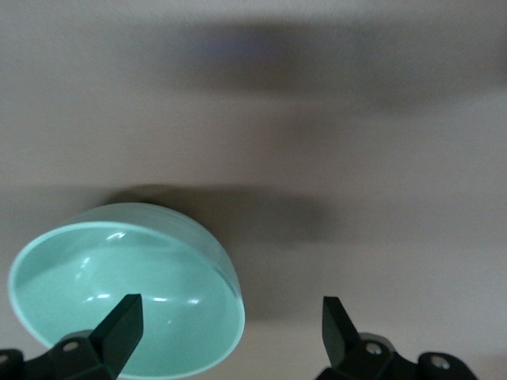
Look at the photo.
**Question:** gripper to the pale green bowl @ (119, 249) move?? left right up down fwd back
Measure in millimeters. Answer in JSON. Use signs: + is right and up and forward.
**Answer:** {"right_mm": -87, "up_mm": 11, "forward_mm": 58}

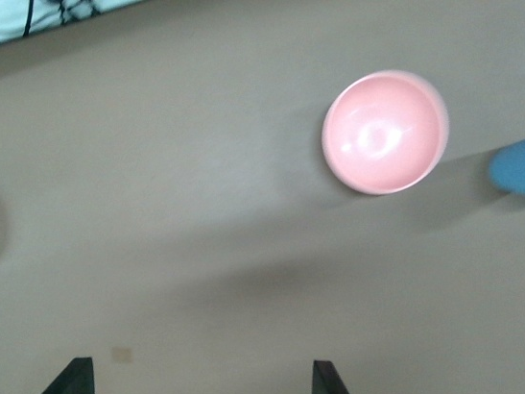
**Question:** gripper to the pink bowl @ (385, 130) move?? left right up down fwd back
Measure in millimeters. Answer in JSON. Positive means right and up and forward.
**Answer:** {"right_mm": 206, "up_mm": 151, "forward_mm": 314}

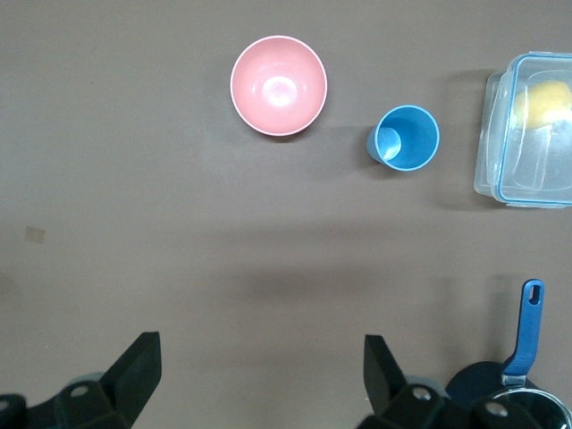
**Question:** gripper to the blue cup move?? left right up down fwd back
Measure in millimeters. Answer in JSON. Use signs: + is right and up and forward.
**Answer:** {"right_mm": 193, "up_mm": 132, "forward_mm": 382}

